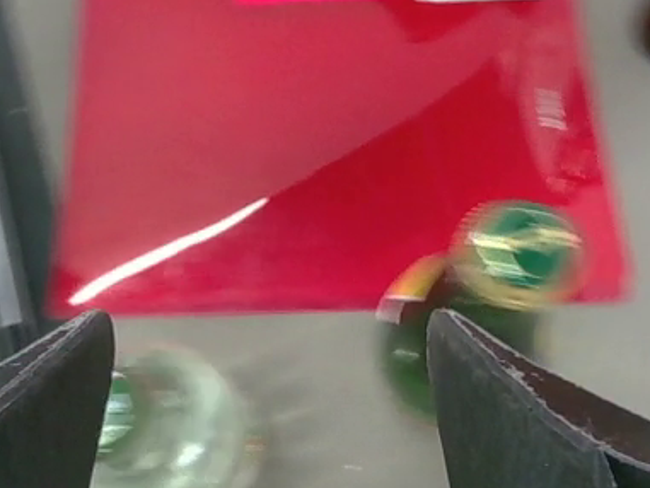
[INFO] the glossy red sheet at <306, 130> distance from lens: 40 centimetres
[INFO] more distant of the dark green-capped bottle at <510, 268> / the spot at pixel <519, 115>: the spot at pixel <519, 115>
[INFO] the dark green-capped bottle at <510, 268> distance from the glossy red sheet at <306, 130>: 24 centimetres
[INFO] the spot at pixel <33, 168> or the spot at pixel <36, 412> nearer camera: the spot at pixel <36, 412>
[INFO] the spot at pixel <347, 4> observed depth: 43 centimetres
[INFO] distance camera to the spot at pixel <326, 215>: 38 centimetres
